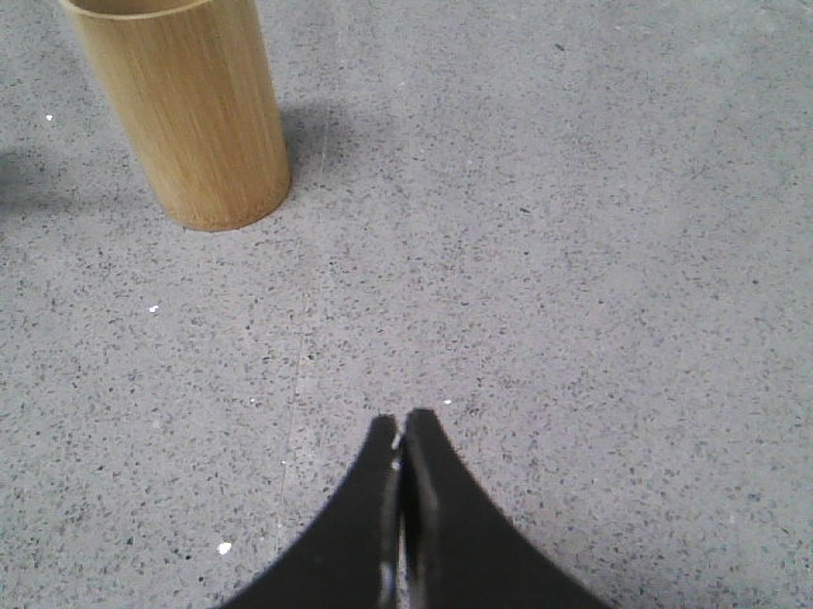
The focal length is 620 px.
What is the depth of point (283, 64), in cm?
46.4
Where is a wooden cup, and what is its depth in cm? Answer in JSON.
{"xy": [179, 64], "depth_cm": 27.5}
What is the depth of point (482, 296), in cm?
32.8
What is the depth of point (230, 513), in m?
0.262
